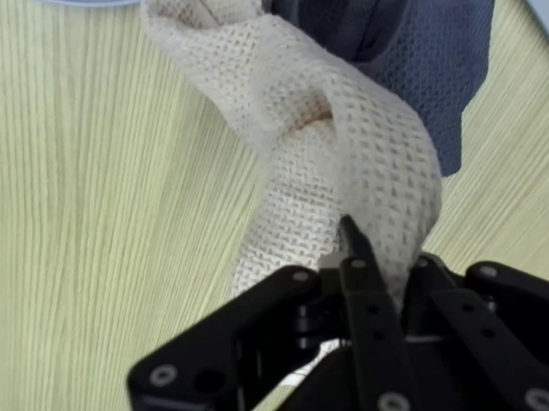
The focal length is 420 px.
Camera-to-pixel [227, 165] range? It's roughly 337 mm from the lens.
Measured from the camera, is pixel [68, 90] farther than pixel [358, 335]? yes
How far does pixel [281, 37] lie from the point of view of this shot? Roughly 178 mm from the viewpoint.
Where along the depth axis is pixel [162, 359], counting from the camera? The depth is 89 mm.
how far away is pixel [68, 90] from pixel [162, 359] Estimated: 275 mm.
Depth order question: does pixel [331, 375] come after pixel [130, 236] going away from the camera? no
